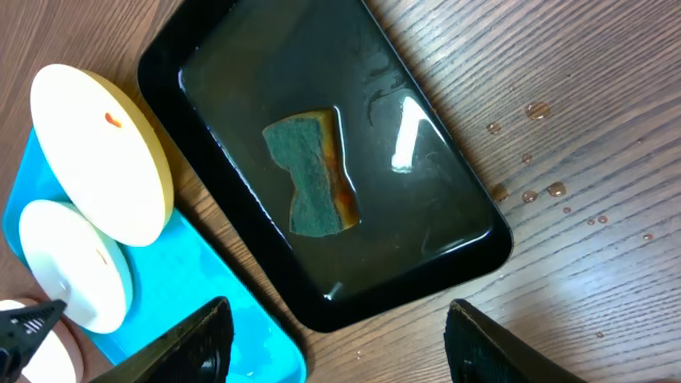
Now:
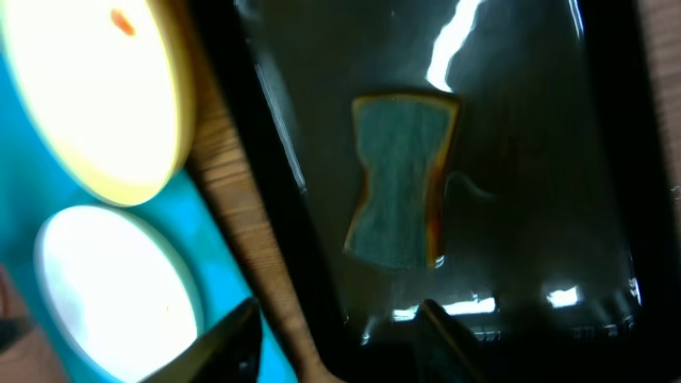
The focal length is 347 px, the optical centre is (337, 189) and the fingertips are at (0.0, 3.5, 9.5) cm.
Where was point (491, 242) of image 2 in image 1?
[387, 199]
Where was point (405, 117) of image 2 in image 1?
[291, 129]
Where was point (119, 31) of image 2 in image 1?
[111, 125]
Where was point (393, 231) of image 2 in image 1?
[310, 209]
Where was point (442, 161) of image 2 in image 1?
[330, 152]
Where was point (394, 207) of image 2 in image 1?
[305, 192]
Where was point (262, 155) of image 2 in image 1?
[218, 184]
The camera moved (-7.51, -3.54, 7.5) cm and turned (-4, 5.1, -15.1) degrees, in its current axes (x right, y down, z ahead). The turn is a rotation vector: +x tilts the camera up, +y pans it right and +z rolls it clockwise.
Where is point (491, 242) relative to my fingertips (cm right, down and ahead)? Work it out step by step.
Same point in image 1: (387, 199)
Lens distortion: small
Without the rotation = (387, 199) rotated by (4, -5.1, 15.1) degrees = (355, 184)
Shift in x = 355 - 491 = -136 px
Pixels from centre = 355 - 337 = 18 px
Depth = (focal length * move right - pixels from centre * move ahead) / shift = (347 * (-7.51) - 18 * 7.5) / (-136) = (-2605.97 - 135) / (-136) = -2740.97 / (-136) = 20.2 cm
Right of the camera = (x - centre x) * depth / focal length = (491 - 337) * 20.2 / 347 = 9.0 cm
Down from the camera = (y - centre y) * depth / focal length = (242 - 189) * 20.2 / 347 = 3.1 cm
From the fingertips = (right, down, depth) - fingertips = (9.0, 3.1, 20.2) - (0.0, 3.5, 9.5) = (9.0, -0.4, 10.7) cm
Would closing now pinch that exact spot? no
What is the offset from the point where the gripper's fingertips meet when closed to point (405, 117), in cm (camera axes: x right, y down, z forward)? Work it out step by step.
Same point in image 1: (291, 129)
Lens distortion: small
Without the rotation = (291, 129) rotated by (4, -5.1, 15.1) degrees = (280, 89)
Shift in x = 280 - 405 = -125 px
Pixels from centre = 280 - 337 = -57 px
Depth = (focal length * move right - pixels from centre * move ahead) / shift = (347 * (-7.51) - (-57) * 7.5) / (-125) = (-2605.97 - (-427.5)) / (-125) = -2178.47 / (-125) = 17.4 cm
Right of the camera = (x - centre x) * depth / focal length = (405 - 337) * 17.4 / 347 = 3.4 cm
Down from the camera = (y - centre y) * depth / focal length = (117 - 189) * 17.4 / 347 = -3.6 cm
From the fingertips = (right, down, depth) - fingertips = (3.4, -3.6, 17.4) - (0.0, 3.5, 9.5) = (3.4, -7.1, 7.9) cm
Would closing now pinch that exact spot? no
